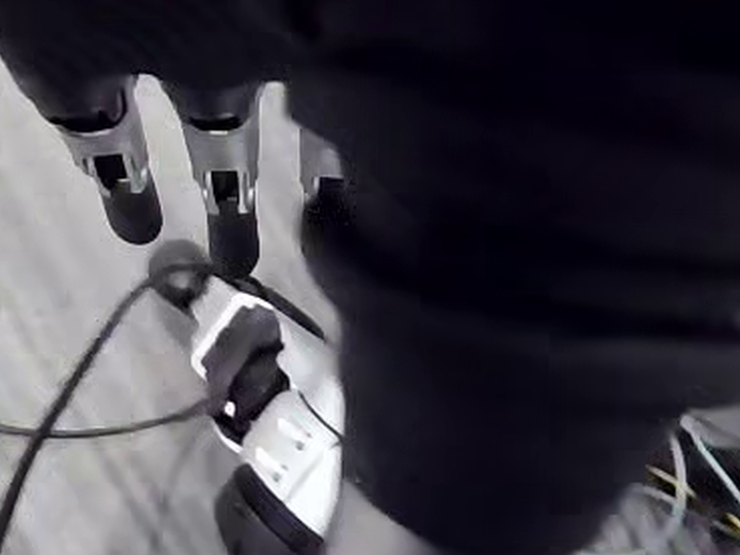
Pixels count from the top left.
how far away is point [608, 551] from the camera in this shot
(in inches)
26.7 in

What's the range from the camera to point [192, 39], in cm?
6.3 cm

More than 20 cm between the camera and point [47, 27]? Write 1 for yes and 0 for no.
0

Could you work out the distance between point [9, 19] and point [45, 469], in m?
0.510 m

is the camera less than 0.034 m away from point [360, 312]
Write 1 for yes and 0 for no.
0

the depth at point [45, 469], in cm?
47.5 cm

